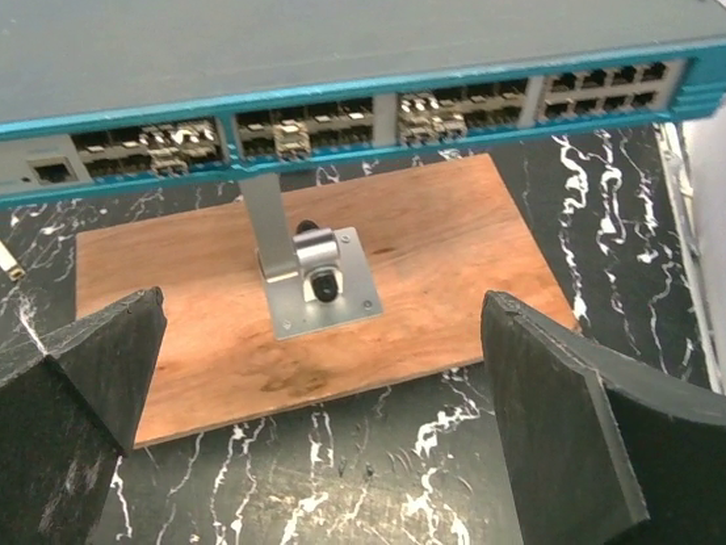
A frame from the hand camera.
Would the fingertips undershoot the wooden board near (x=449, y=243) if the gripper advanced 10 cm? Answer in JSON.
=> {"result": true}
Seen in this image, does the wooden board near (x=449, y=243) lie left or right of the gripper? Answer in JSON.
=> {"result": "right"}
